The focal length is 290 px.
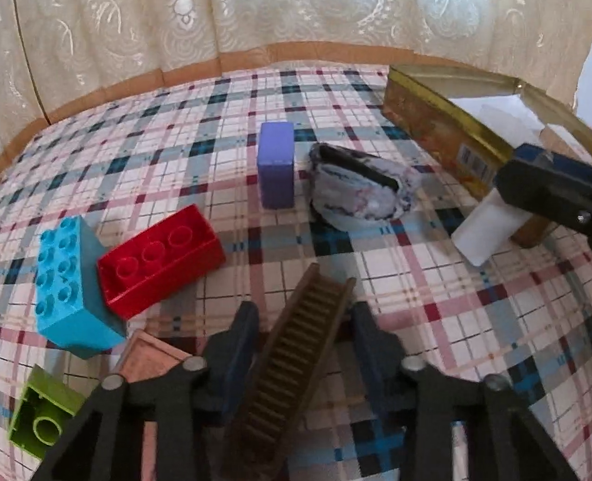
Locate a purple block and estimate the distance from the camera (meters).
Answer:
(276, 163), 0.141 meters

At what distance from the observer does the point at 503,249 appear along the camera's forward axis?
148 mm

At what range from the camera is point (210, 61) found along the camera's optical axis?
31.3cm

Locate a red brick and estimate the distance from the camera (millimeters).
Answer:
(161, 261), 125 millimeters

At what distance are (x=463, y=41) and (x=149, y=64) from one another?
1.533ft

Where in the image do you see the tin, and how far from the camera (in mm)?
(447, 135), 183 mm

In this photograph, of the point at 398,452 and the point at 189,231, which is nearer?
the point at 398,452

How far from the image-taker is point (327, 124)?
0.24m

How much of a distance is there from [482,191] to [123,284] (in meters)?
0.23

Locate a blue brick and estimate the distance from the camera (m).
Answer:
(68, 289), 0.092 m

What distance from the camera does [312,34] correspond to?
321 mm

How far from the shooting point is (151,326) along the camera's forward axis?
0.12 meters

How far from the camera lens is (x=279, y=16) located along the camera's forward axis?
0.30 m

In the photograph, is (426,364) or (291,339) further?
(291,339)

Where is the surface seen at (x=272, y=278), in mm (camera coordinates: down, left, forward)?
(19, 12, 141)

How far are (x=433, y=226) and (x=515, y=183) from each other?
81 millimetres

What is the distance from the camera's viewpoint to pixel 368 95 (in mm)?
283

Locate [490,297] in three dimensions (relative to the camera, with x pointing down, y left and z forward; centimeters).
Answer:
(3.2, -10.7, 12.8)

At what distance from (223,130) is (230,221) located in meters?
0.11

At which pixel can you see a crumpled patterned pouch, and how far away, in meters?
[361,193], 0.140 meters

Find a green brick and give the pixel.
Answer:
[45, 412]

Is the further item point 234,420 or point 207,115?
point 207,115

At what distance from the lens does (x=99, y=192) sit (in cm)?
19.0
